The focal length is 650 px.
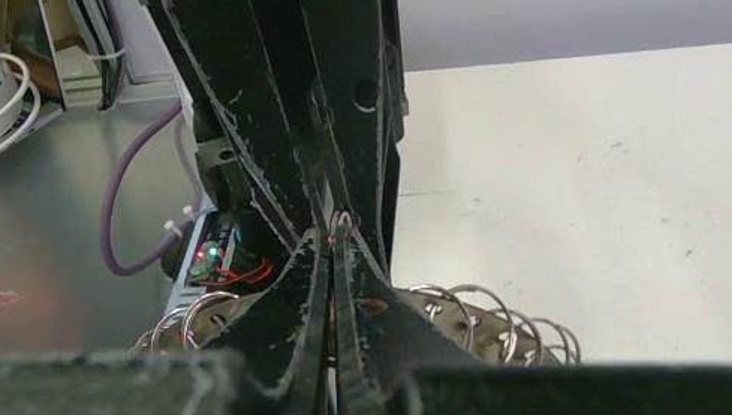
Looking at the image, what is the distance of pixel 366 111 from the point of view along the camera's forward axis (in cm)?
17.7

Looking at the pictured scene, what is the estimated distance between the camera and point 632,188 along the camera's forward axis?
541 mm

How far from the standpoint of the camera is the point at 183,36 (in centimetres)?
15.9

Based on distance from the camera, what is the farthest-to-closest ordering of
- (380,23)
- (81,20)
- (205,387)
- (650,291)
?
(81,20)
(650,291)
(380,23)
(205,387)

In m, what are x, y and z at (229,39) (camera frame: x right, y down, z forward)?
(-0.035, -0.043, 0.161)

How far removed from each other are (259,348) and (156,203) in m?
0.562

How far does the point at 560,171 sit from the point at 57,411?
567 millimetres

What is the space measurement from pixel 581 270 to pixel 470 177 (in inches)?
5.29

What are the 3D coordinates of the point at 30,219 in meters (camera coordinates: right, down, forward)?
(-0.326, 0.012, 0.613)

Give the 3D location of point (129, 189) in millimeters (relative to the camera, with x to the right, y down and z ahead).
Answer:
(-234, -18, 629)

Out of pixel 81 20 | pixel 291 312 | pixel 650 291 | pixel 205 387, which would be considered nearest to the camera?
pixel 205 387

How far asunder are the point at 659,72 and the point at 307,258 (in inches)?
25.01

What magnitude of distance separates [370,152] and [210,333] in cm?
33.9

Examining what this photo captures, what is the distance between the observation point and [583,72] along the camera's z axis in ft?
2.213

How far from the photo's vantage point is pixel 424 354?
0.080 meters

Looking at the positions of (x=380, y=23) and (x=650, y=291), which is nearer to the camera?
(x=380, y=23)

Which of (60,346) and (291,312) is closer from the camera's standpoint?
(291,312)

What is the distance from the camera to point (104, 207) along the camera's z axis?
58.0 cm

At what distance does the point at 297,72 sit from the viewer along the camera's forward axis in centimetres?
17.2

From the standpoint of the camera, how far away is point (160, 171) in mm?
643

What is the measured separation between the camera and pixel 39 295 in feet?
1.765

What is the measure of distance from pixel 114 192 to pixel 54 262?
80mm

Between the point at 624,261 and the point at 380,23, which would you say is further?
the point at 624,261
